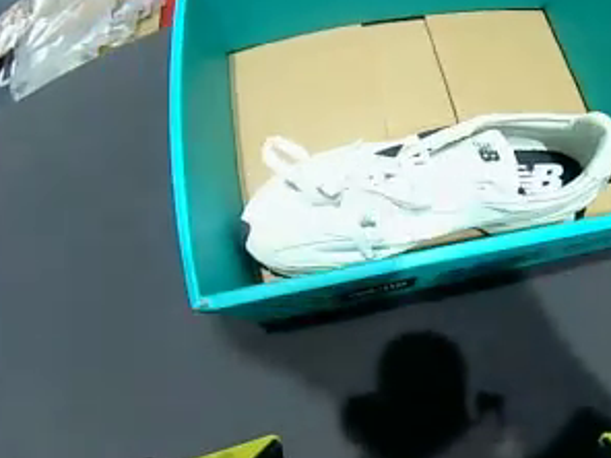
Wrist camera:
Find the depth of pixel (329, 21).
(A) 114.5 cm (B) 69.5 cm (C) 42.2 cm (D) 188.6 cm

C

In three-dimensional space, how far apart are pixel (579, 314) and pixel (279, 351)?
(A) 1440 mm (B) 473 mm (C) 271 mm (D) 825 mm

C

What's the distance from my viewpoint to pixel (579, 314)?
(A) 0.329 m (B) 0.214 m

A

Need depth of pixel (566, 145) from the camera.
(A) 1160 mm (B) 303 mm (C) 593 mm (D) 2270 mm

B

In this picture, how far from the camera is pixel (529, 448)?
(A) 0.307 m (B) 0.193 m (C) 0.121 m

A

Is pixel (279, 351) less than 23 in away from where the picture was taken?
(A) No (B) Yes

B

